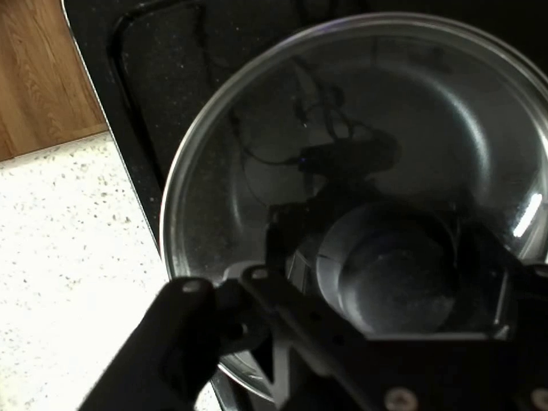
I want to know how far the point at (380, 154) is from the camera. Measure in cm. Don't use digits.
twenty-six centimetres
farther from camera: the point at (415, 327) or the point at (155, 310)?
the point at (415, 327)
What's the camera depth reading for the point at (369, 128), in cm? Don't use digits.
twenty-five centimetres
